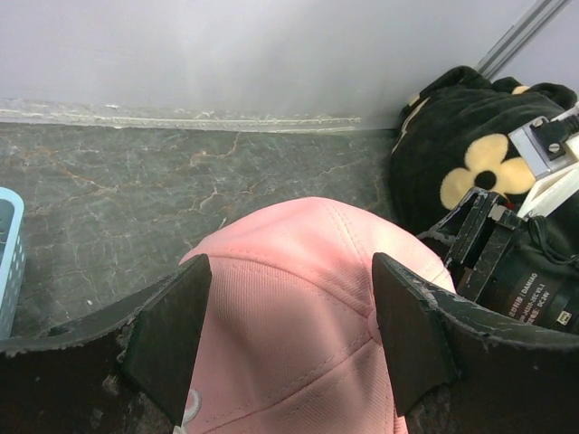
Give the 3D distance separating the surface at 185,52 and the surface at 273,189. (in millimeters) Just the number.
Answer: 199
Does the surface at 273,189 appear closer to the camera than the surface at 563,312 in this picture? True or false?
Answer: false
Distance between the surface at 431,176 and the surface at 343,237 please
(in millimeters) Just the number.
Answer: 347
